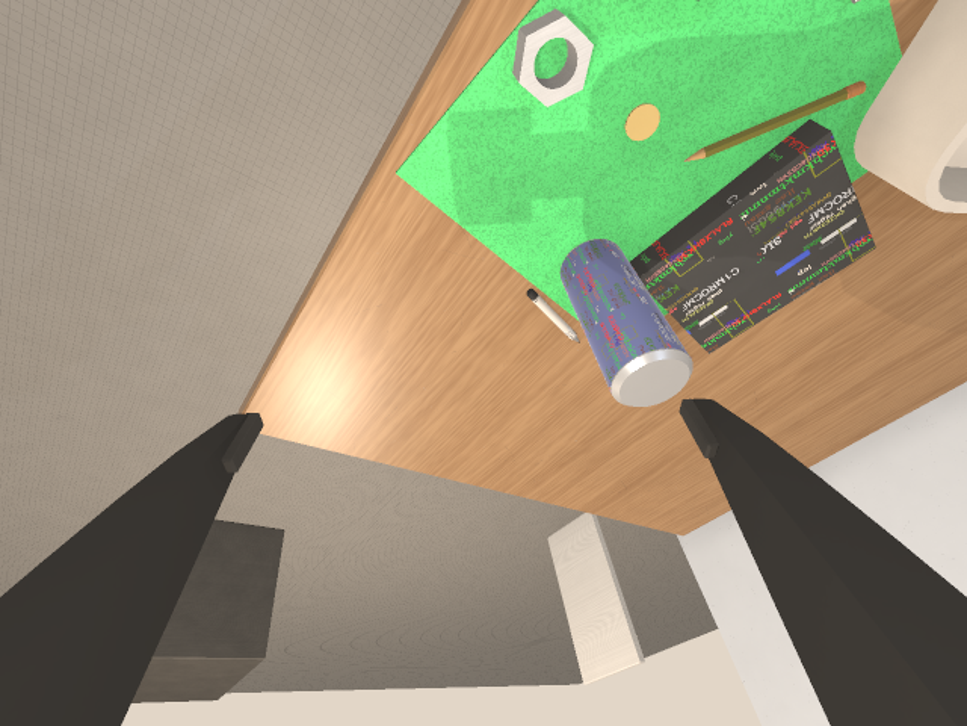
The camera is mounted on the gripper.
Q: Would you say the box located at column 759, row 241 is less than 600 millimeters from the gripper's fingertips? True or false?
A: true
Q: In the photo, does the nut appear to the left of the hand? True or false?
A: false
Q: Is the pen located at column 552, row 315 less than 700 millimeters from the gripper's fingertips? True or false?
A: true
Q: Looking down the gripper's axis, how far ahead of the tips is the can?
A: 179 millimeters
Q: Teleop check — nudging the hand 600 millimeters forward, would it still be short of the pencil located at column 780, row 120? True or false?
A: false
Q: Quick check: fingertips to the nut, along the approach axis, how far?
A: 236 millimeters
